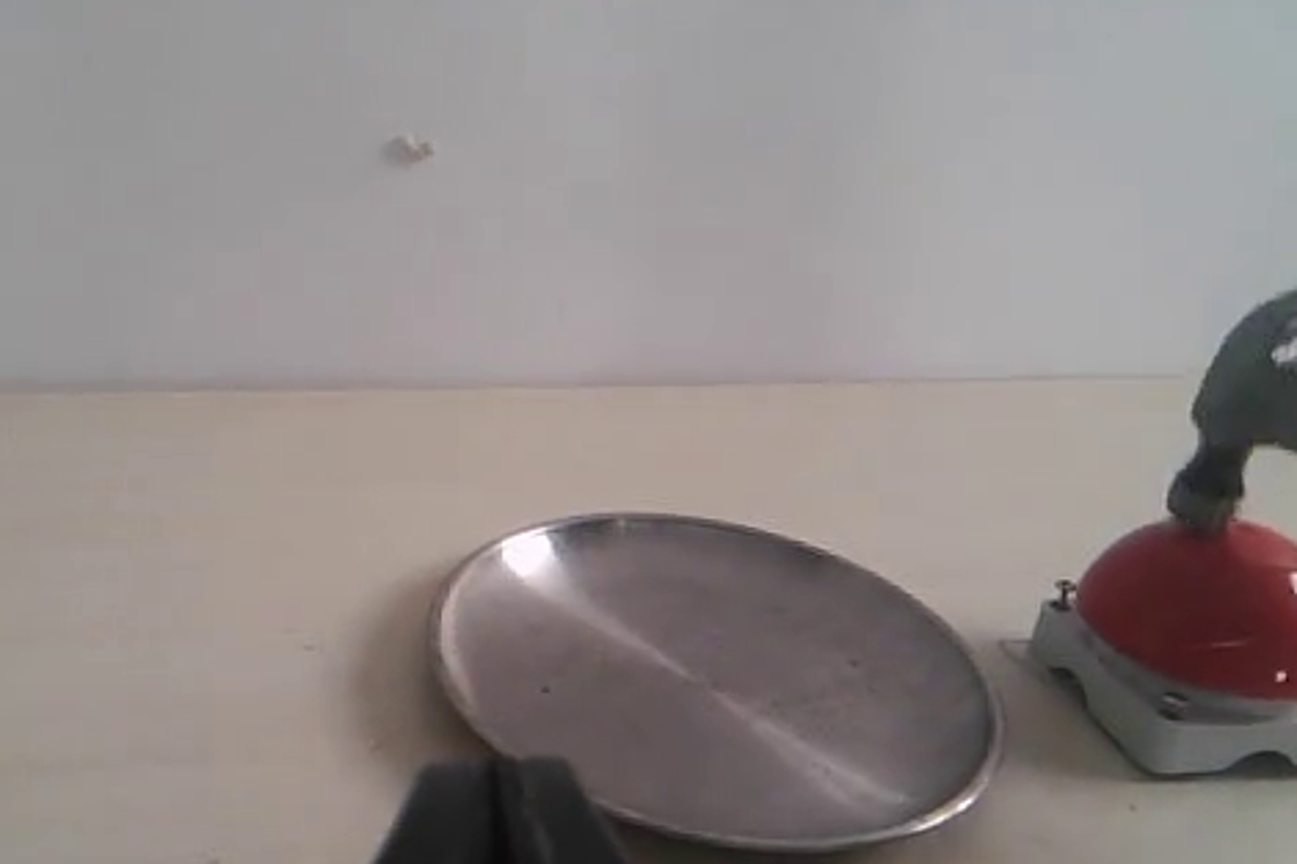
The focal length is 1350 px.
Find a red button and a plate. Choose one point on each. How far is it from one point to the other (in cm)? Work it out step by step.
Red button: at (1226, 614), depth ≈ 46.3 cm
Plate: at (746, 691), depth ≈ 49.2 cm
Difference in the image plane ≈ 15.8 cm
Depth difference = 49.2 − 46.3 = 2.9 cm
Distance = √(difference in the image plane² + depth difference²) = √(15.8² + 2.9²) = 16.1 cm
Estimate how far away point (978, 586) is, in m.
0.581
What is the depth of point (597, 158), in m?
0.681
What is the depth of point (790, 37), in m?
0.669
